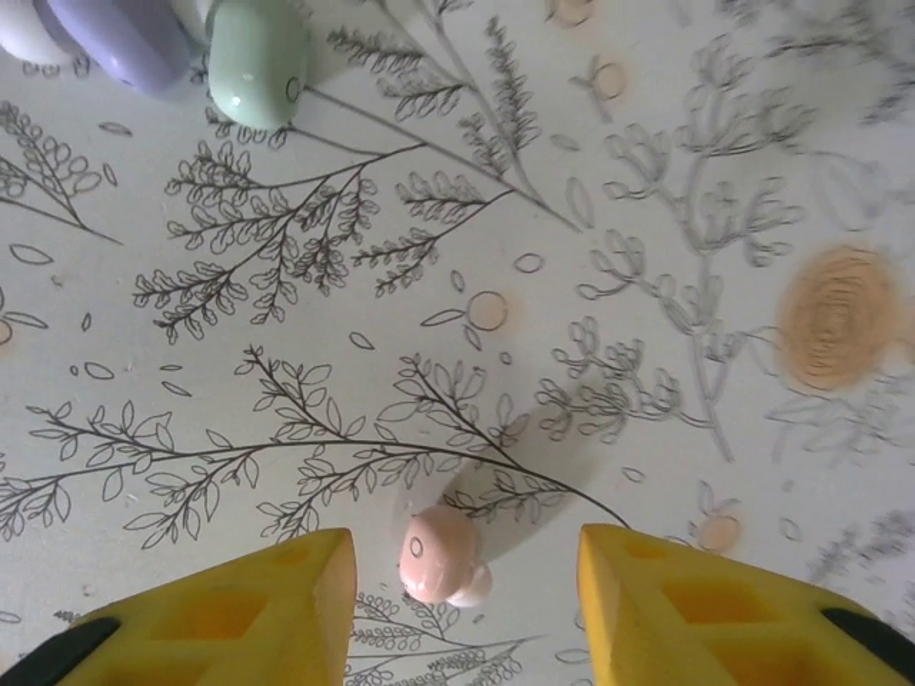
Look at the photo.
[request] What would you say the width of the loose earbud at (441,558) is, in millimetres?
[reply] about 17 millimetres
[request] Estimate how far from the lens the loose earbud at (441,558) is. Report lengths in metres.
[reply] about 0.120 metres
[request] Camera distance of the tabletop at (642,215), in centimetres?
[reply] about 12.6 centimetres
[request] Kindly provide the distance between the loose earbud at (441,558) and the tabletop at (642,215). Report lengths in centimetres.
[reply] about 8.8 centimetres
